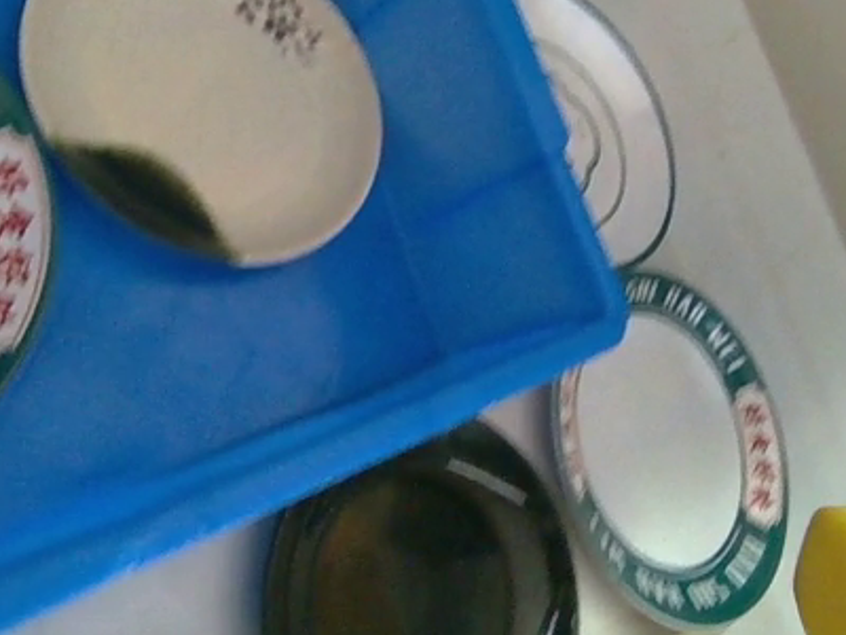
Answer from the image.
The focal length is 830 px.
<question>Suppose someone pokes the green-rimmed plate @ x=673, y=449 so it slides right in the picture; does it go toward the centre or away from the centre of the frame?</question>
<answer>away from the centre</answer>
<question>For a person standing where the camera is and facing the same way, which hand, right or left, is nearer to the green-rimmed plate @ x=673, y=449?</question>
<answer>right</answer>
